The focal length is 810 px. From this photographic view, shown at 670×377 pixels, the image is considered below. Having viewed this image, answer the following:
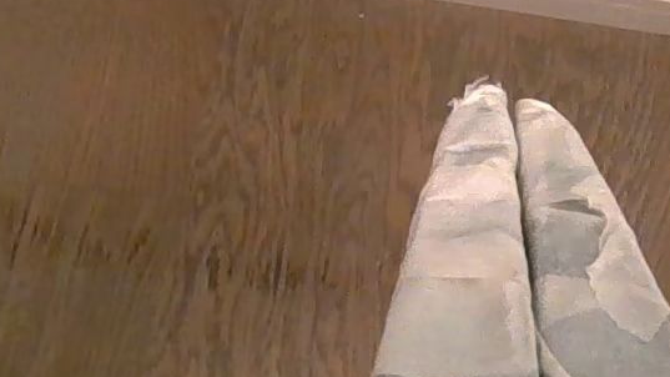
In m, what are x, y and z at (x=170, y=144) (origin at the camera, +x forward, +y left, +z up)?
(0.727, 0.142, 0.039)

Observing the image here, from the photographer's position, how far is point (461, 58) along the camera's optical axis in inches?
28.52

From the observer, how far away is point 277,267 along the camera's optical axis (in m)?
0.691

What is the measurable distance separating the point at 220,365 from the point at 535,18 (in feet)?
1.365

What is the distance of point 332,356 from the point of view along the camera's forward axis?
66.8cm

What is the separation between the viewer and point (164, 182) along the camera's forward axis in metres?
0.718

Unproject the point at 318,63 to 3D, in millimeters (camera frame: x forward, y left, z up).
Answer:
(735, 13, 114)

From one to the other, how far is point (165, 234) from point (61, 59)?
19.2 cm

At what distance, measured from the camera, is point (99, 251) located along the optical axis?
0.707 m

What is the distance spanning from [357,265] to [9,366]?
0.293 meters

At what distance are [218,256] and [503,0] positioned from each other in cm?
34.2

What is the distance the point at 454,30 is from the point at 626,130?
0.597 ft

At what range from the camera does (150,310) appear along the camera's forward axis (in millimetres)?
691

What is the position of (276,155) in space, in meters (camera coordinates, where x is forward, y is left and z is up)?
(0.716, 0.049, 0.029)

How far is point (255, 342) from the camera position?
0.677 metres

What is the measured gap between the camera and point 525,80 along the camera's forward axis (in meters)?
0.713

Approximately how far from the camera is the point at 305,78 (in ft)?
2.403

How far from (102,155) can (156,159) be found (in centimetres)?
4.7
